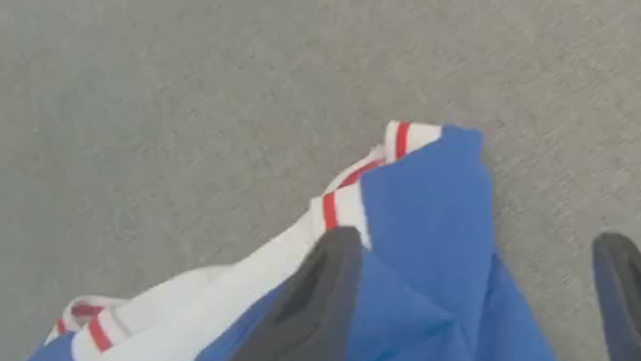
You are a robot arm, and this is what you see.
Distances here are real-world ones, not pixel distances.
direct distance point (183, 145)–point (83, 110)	3 inches.
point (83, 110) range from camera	13 inches.
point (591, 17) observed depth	10 inches.
